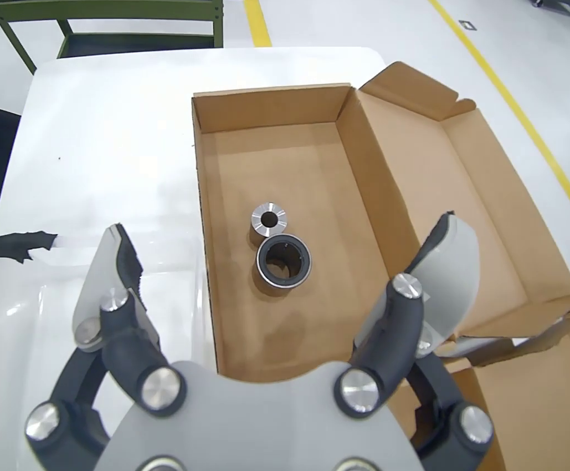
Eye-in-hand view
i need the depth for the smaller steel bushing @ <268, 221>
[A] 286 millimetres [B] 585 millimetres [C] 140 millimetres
[A] 286 millimetres
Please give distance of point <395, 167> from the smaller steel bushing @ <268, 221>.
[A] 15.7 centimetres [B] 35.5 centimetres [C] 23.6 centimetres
[A] 15.7 centimetres
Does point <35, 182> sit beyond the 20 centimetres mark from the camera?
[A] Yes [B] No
[A] Yes
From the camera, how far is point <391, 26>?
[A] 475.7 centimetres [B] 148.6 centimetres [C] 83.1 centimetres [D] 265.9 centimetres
[B] 148.6 centimetres
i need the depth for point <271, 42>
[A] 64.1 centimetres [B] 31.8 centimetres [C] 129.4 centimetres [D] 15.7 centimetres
[C] 129.4 centimetres
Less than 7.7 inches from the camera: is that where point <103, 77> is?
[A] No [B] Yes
[A] No
